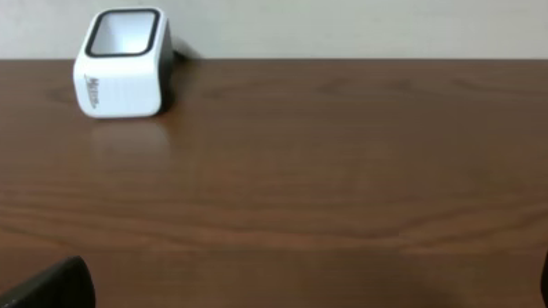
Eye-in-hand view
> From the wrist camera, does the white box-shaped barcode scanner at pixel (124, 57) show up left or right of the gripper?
left
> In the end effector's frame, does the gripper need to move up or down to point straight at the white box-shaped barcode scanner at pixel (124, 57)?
down
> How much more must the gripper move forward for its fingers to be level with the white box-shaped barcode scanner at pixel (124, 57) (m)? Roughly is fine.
0.37
